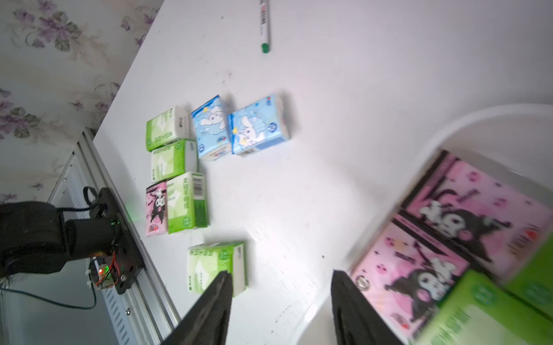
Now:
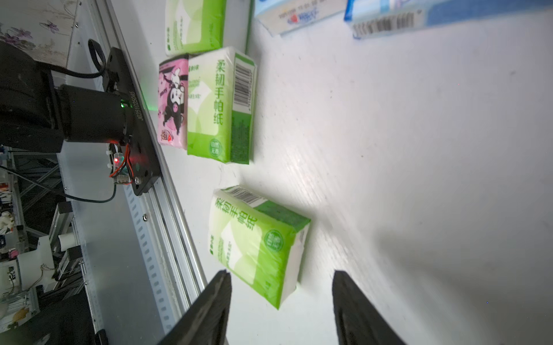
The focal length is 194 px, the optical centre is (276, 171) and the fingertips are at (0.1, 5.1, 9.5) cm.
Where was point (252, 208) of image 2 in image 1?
[211, 246]
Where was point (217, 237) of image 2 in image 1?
[192, 274]
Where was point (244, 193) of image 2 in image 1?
[206, 244]
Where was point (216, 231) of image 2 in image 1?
[192, 270]
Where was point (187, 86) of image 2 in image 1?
[166, 195]
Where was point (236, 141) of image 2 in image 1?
[198, 214]
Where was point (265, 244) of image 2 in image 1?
[219, 259]
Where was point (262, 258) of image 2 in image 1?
[219, 269]
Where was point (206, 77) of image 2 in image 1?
[177, 187]
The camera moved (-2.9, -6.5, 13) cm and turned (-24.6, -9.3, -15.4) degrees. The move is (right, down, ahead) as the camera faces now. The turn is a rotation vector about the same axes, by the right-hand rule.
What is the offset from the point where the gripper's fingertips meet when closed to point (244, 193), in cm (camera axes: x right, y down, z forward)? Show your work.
Match in image 1: (206, 244)
Lens distortion: small, but non-square pixels can throw off triangulation
Estimated depth ≈ 15.7 cm
Right of the camera ≈ -2.6 cm
Down from the camera ≈ 1.6 cm
Offset = (right, down, depth) − fingertips = (-2.6, 1.6, 15.7) − (0.1, 5.1, 9.5) = (-2.7, -3.5, 6.2) cm
Between the fingers? no
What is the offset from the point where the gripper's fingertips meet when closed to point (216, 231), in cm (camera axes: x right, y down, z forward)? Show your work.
Match in image 1: (192, 270)
Lens distortion: small, but non-square pixels can throw off triangulation
Estimated depth ≈ 14.6 cm
Right of the camera ≈ -4.5 cm
Down from the camera ≈ 4.2 cm
Offset = (right, down, depth) − fingertips = (-4.5, 4.2, 14.6) − (0.1, 5.1, 9.5) = (-4.6, -0.9, 5.1) cm
Between the fingers? no
